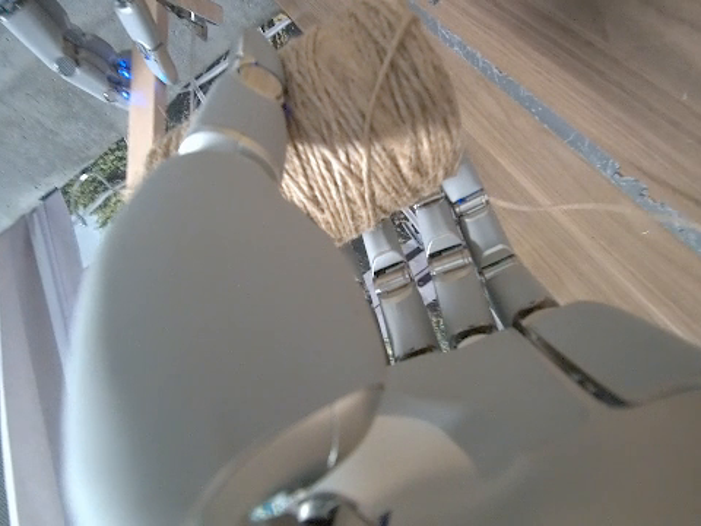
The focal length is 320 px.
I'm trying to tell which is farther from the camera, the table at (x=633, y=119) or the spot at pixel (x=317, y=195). The table at (x=633, y=119).
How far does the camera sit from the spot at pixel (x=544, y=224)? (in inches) 15.5 inches.
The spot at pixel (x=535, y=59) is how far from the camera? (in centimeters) 27.8 centimeters.
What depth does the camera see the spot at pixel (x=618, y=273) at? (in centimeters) 33.3 centimeters.
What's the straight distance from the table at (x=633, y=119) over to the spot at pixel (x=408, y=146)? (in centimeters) 23.6 centimeters.
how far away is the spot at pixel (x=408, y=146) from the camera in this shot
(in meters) 0.106 meters.
